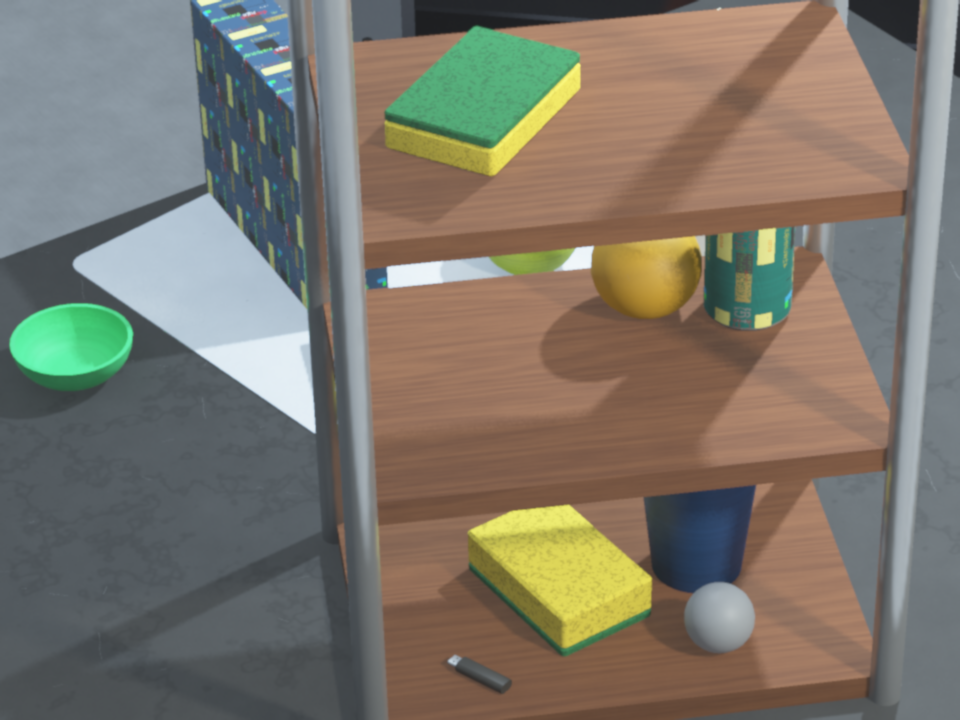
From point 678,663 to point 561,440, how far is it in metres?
0.188

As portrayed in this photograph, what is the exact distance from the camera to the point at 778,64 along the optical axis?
5.619 ft

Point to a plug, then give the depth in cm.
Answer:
(481, 674), 180.9 cm

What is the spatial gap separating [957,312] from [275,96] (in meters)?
0.508

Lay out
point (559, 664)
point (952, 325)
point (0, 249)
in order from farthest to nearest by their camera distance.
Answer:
point (0, 249), point (952, 325), point (559, 664)

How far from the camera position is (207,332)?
2.140m

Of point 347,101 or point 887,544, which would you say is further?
point 887,544

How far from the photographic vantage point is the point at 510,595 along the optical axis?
186.0cm

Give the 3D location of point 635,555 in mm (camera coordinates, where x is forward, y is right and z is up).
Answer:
(1907, 99, -124)

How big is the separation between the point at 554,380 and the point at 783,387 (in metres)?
0.134

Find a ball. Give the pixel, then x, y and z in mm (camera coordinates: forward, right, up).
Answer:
[719,617], at (1803, 144, -155)

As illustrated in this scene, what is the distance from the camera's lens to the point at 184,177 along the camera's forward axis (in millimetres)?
3683

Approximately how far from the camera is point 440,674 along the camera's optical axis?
1820 mm

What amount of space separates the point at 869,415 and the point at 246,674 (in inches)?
16.47

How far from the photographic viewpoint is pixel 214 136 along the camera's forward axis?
2.233m

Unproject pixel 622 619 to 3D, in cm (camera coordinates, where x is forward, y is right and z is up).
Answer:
(184.4, 8.7, -15.9)

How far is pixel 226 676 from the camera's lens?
6.061ft

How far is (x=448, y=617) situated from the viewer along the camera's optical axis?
6.111 feet
